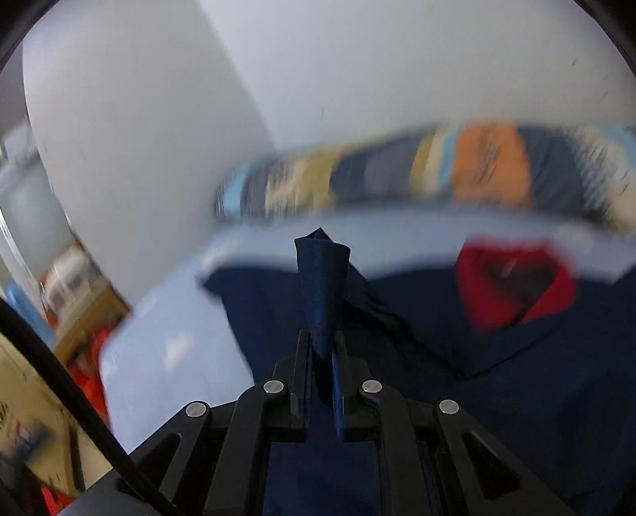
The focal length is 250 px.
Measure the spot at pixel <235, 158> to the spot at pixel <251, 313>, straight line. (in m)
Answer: Around 0.929 meters
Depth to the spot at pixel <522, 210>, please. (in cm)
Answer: Around 36.6 centimeters
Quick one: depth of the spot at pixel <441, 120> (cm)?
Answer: Around 79.6 centimeters
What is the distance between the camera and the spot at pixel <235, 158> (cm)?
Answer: Around 111.1 centimeters
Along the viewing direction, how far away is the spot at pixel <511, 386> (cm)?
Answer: Around 16.0 centimeters
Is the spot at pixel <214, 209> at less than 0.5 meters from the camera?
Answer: No
